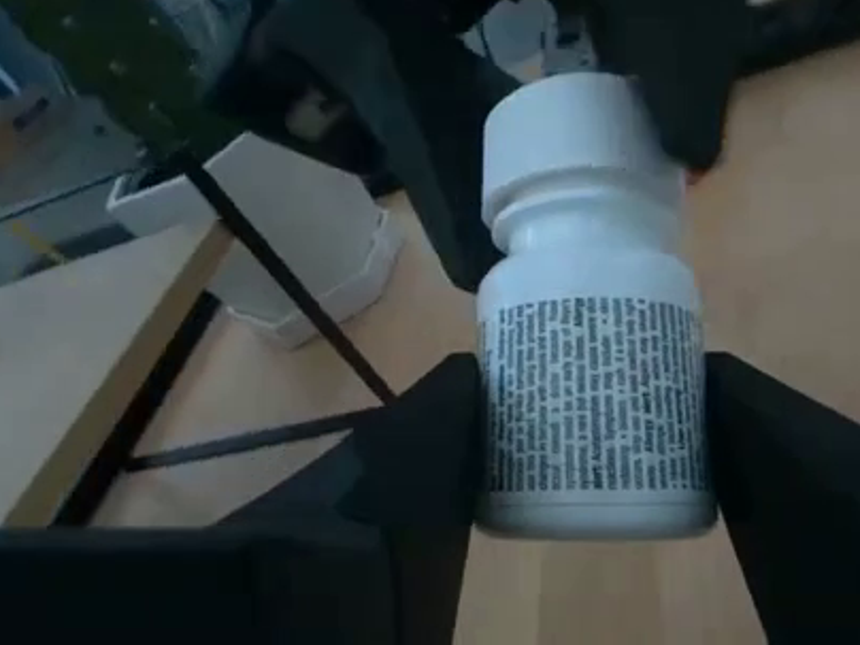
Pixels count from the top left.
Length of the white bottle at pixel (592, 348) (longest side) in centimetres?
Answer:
6.6 cm
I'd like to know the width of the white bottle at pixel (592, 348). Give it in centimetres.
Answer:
3.2 cm
